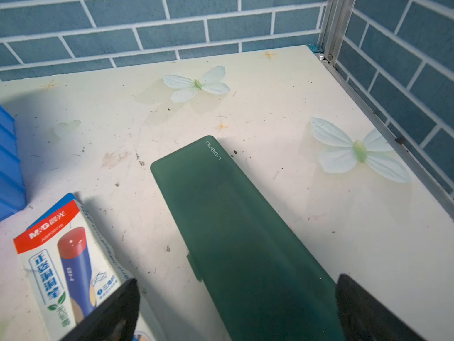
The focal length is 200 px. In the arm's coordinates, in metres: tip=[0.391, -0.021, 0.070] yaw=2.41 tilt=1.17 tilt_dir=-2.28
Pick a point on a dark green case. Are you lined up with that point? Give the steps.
Dark green case: at (271, 288)
Going straight down, the gripper lands at: (235, 299)
Error right in the image: about 0.023 m
Error up in the image: about 0.006 m
Image right, in the arm's axes = (cos(yaw), sin(yaw)) = (cos(2.41), sin(2.41)) = (-0.744, 0.668)
Image up, in the arm's axes = (-sin(yaw), cos(yaw)) = (-0.668, -0.744)
Move = error right * image right + error up * image up = 0.023 * (-0.744, 0.668) + 0.006 * (-0.668, -0.744) = (-0.021, 0.011) m
Target = tip + move = (0.391, -0.021) + (-0.021, 0.011) = (0.370, -0.010) m
Length of the move = sqrt((-0.021)^2 + 0.011^2) = 0.024 m
Lined up (within 0.02 m)? 0.024 >= 0.02, so no
